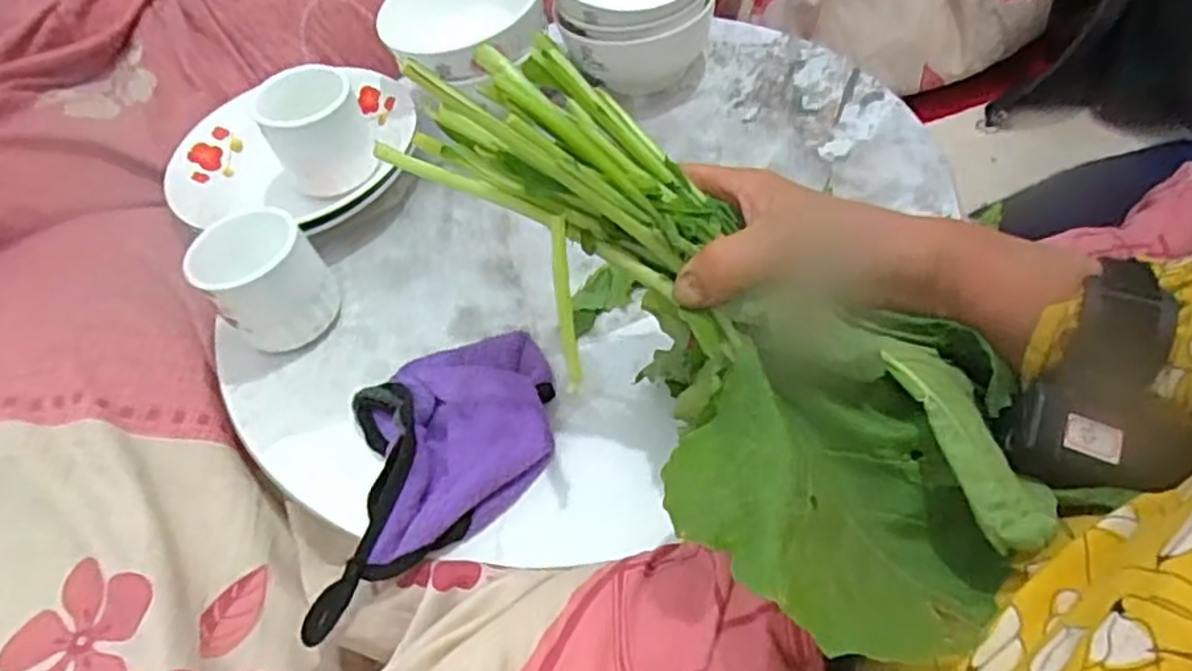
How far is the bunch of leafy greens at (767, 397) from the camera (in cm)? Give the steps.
Endpoints: (407, 59), (1028, 552)
Real span ≈ 33.5 cm
Apparent span = √((1028 − 407)² + (552 − 59)²) = 793 px
Focal length ≈ 760 px
Distance = focal length × real span ÷ apparent span = 760 × 33.5 ÷ 793 = 32.1 cm
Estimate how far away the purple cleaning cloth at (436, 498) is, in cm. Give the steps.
Endpoints: (525, 332), (308, 646)
Real span ≈ 20.5 cm
Apparent span = √((525 − 308)² + (646 − 332)²) = 382 px
Distance = focal length × real span ÷ apparent span = 760 × 20.5 ÷ 382 = 40.8 cm
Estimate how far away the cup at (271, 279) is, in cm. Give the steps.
Endpoints: (214, 223), (320, 338)
Real span ≈ 9.4 cm
Apparent span = √((320 − 214)² + (338 − 223)²) = 156 px
Distance = focal length × real span ÷ apparent span = 760 × 9.4 ÷ 156 = 45.8 cm
